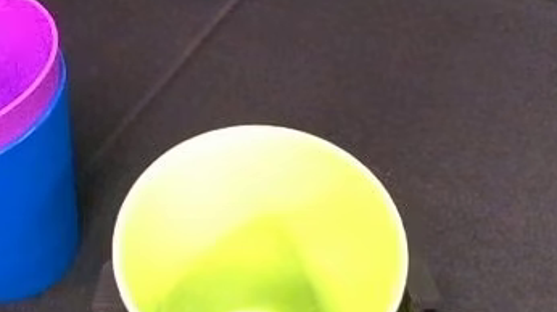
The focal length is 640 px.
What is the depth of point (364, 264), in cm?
16.1
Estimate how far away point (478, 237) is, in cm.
23.1
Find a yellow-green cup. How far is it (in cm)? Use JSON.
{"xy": [259, 254], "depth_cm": 18.8}
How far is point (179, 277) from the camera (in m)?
0.18
